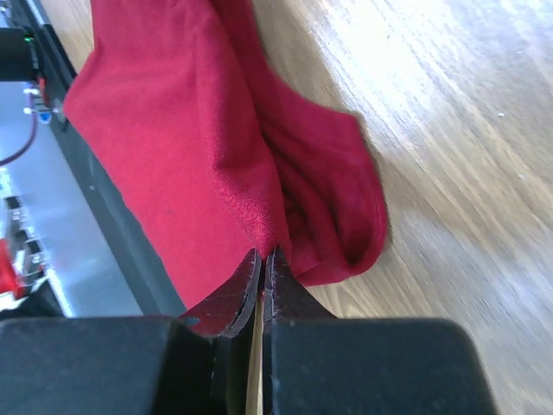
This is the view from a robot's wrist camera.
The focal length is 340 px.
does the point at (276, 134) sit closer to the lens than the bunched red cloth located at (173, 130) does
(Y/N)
Y
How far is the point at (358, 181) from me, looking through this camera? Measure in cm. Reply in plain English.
The camera is separated from the point at (358, 181) by 18.2 centimetres.
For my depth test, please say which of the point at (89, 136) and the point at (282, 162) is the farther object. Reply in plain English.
Looking at the point at (89, 136) and the point at (282, 162), the one further back is the point at (89, 136).
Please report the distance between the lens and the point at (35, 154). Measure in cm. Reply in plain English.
The point at (35, 154) sits 58.9 centimetres from the camera.
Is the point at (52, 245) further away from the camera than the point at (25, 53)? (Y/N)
Y
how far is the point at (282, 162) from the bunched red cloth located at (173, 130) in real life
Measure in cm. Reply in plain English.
Measured in 3D, the distance from the bunched red cloth located at (173, 130) to the point at (282, 162) is 9.3 centimetres.
